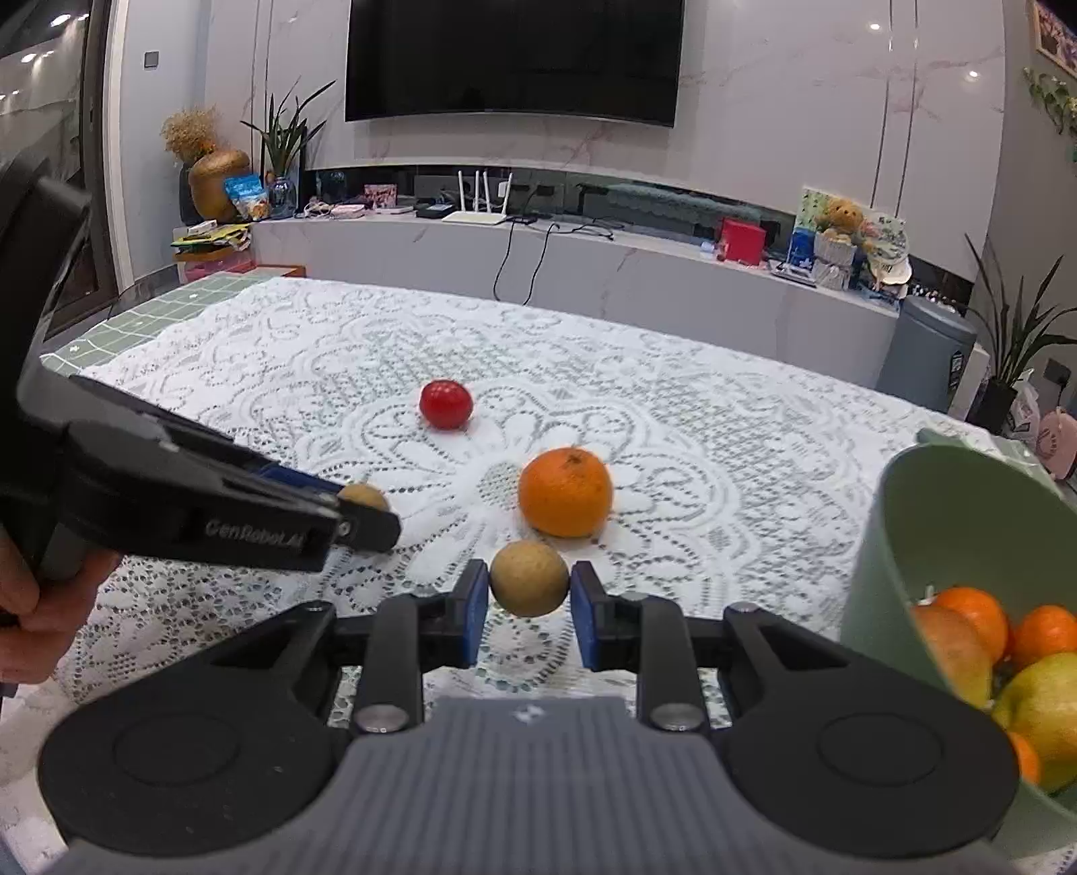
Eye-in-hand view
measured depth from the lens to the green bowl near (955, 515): 18.6 cm
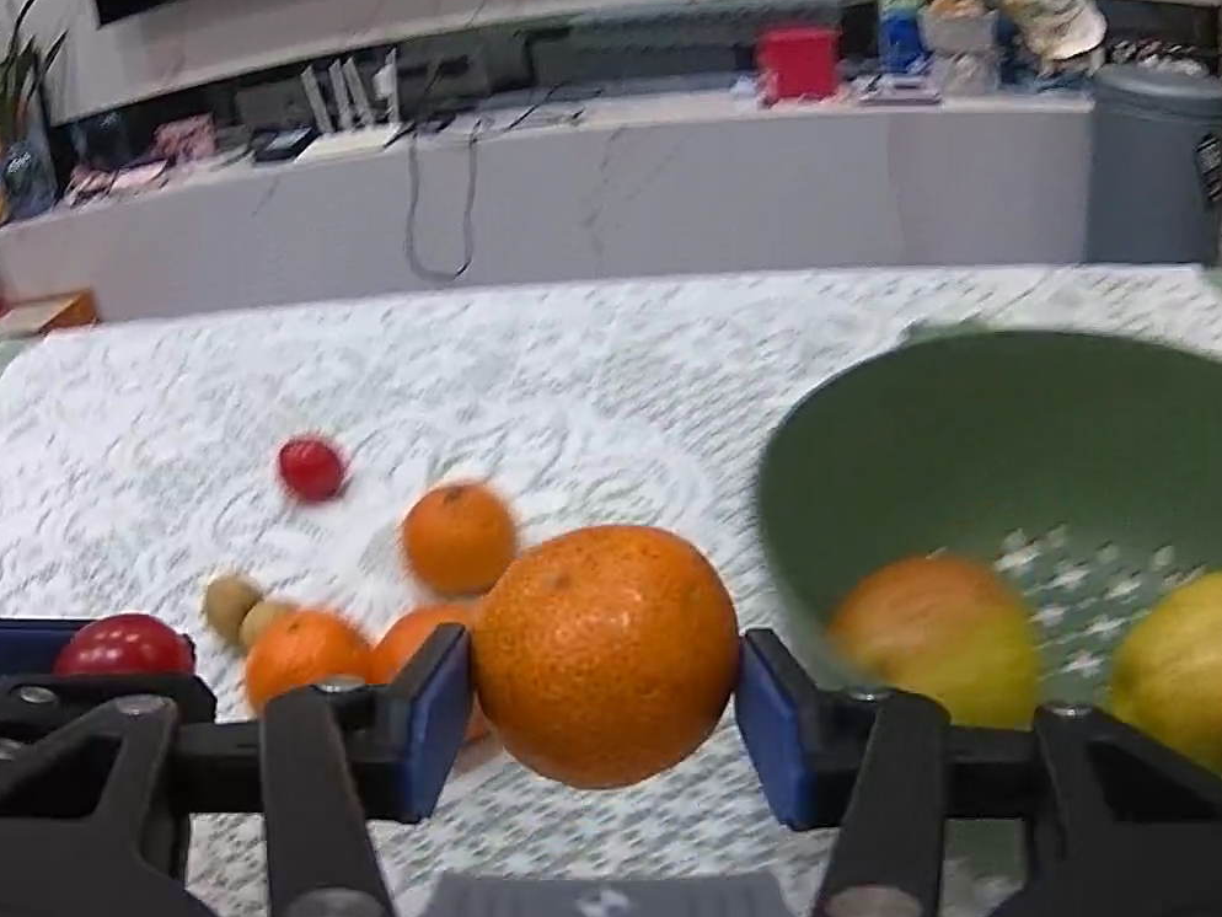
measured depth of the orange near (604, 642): 13.0 cm
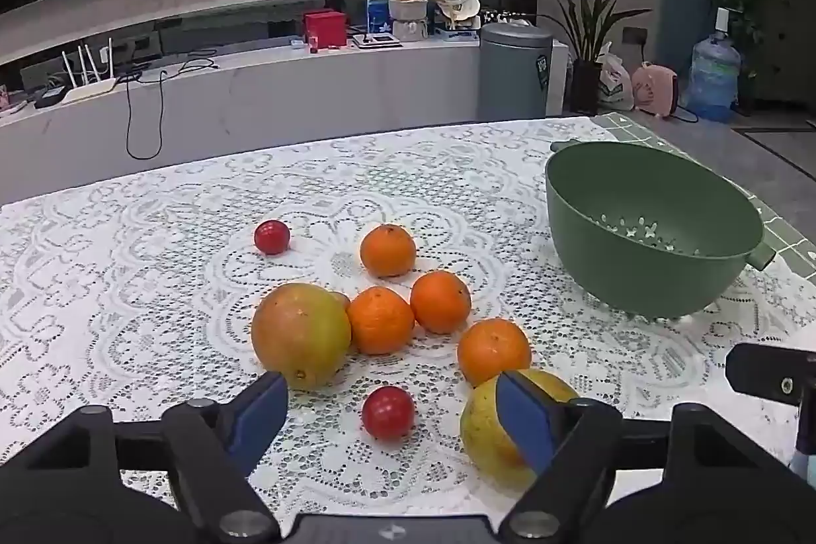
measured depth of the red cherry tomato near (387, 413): 27.1 cm
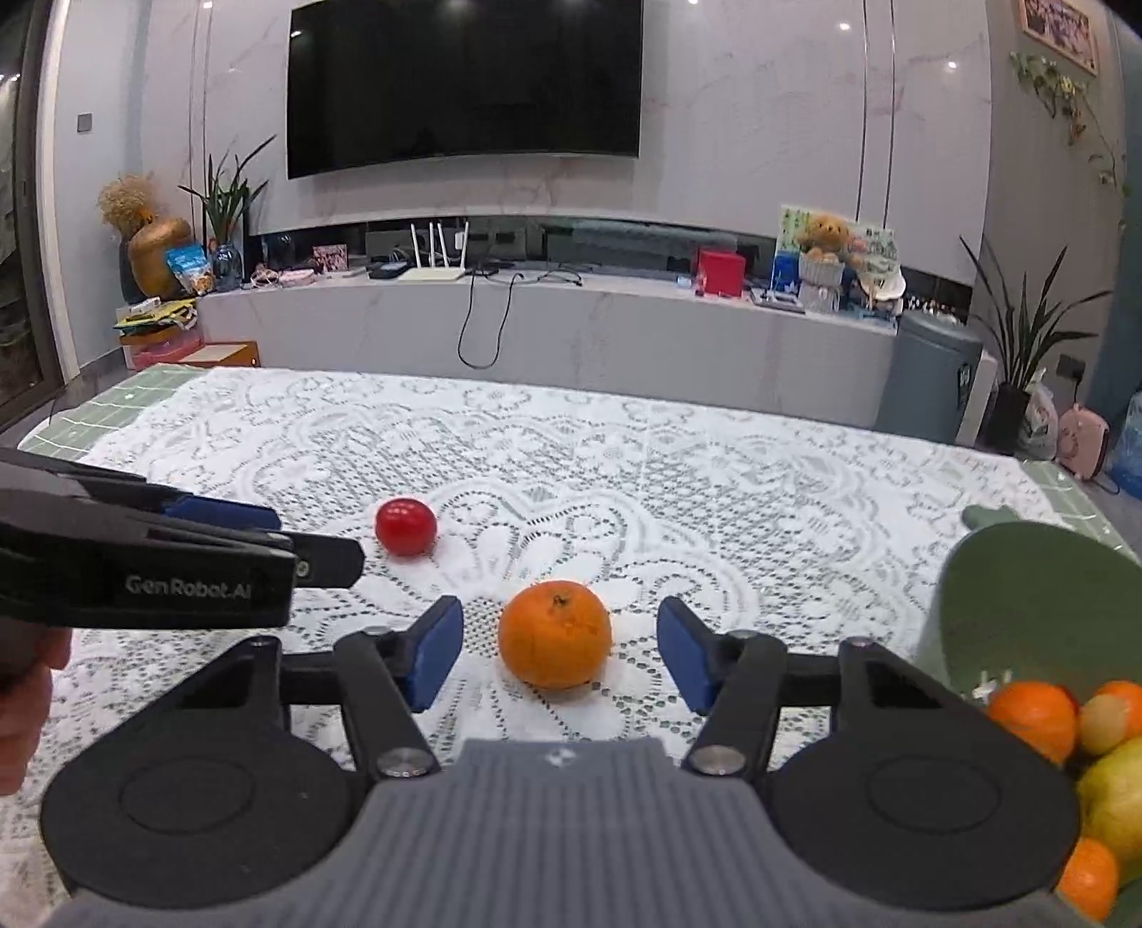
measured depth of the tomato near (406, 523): 26.2 cm
